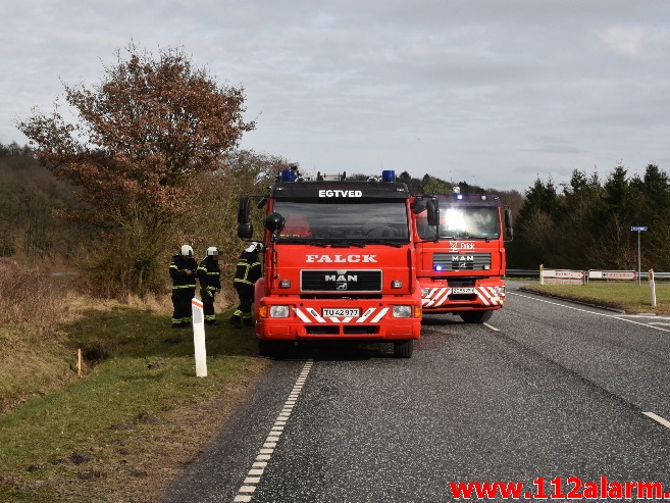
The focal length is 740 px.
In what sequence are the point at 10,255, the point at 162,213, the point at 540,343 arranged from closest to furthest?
the point at 540,343 → the point at 10,255 → the point at 162,213

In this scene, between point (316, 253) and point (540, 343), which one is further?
point (540, 343)

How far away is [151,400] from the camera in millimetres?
8379

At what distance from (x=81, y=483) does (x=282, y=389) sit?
3.96 m

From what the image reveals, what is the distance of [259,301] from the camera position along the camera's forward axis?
11.1 m

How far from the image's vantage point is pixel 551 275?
43382 millimetres

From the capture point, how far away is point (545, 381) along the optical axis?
9476mm

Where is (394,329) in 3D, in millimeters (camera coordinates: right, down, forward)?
(860, 1127, 10810)

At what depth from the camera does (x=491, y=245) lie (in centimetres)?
1691

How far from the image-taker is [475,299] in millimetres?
16564

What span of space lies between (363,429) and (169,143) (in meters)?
18.5

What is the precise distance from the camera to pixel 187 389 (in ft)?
29.5

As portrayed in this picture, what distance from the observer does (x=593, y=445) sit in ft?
20.6

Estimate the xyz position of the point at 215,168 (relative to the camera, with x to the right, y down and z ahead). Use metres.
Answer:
(-3.99, -2.77, 24.85)

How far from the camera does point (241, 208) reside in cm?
1125

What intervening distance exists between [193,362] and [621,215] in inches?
2046

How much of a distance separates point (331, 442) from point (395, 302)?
15.1 feet

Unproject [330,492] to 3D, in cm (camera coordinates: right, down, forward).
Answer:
(-3, 164, 506)

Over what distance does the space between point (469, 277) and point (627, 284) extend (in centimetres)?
2926

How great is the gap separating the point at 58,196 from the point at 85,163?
43265 millimetres

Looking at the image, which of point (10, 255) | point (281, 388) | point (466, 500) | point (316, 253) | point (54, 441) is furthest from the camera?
point (10, 255)

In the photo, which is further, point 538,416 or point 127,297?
point 127,297

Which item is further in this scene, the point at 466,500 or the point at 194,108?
the point at 194,108
